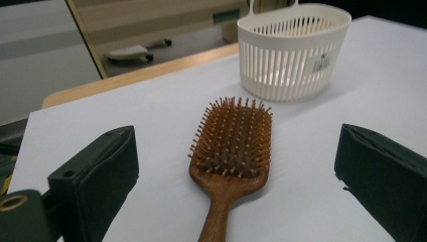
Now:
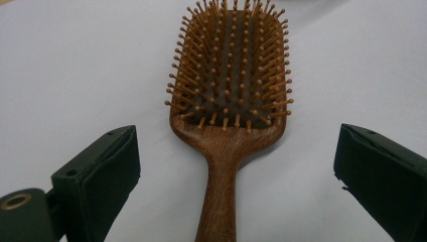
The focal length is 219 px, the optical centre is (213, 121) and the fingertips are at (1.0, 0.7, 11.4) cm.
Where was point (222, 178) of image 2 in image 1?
[219, 207]
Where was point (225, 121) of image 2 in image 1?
[225, 171]
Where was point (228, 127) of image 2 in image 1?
[226, 175]
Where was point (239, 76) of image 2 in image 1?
[236, 141]
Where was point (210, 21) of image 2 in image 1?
[222, 111]
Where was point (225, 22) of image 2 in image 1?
[231, 112]
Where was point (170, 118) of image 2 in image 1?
[189, 167]
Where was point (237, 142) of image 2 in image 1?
[232, 185]
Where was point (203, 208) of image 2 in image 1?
[203, 227]
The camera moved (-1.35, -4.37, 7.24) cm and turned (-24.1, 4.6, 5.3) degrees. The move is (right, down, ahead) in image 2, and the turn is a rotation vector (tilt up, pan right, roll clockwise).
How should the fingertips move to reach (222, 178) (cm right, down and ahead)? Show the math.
In image 1: (219, 207)
Lens distortion: small
Without the rotation = (219, 207) rotated by (24.1, -4.6, -5.3) degrees = (205, 111)
Disparity in y = 111 - 178 = -67 px
Pixels from centre = 111 - 121 = -10 px
Depth = (focal length × move down - pixels from centre × move ahead) / disparity = (219 × (-4.37) - (-10) × 7.24) / (-67) = (-957.03 - (-72.4)) / (-67) = -884.63 / (-67) = 13.2 cm
Right of the camera = (x - centre x) × depth / focal length = (222 - 213) × 13.2 / 219 = 0.5 cm
Down from the camera = (y - centre y) × depth / focal length = (178 - 121) × 13.2 / 219 = 3.4 cm
From the fingertips = (right, down, depth) - fingertips = (0.5, 3.4, 13.2) - (1.0, 0.7, 11.4) = (-0.5, 2.7, 1.8) cm
Is that point where the fingertips would close? no
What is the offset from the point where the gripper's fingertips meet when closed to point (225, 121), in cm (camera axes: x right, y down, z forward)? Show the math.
In image 1: (225, 171)
Lens distortion: small
Without the rotation = (225, 171) rotated by (24.1, -4.6, -5.3) degrees = (207, 77)
Disparity in y = 77 - 121 = -44 px
Pixels from centre = 77 - 121 = -44 px
Depth = (focal length × move down - pixels from centre × move ahead) / disparity = (219 × (-4.37) - (-44) × 7.24) / (-44) = (-957.03 - (-318.56)) / (-44) = -638.47 / (-44) = 14.5 cm
Right of the camera = (x - centre x) × depth / focal length = (225 - 213) × 14.5 / 219 = 0.8 cm
Down from the camera = (y - centre y) × depth / focal length = (121 - 121) × 14.5 / 219 = 0.0 cm
From the fingertips = (right, down, depth) - fingertips = (0.8, 0.0, 14.5) - (1.0, 0.7, 11.4) = (-0.2, -0.7, 3.1) cm
Is that point where the fingertips would close? no
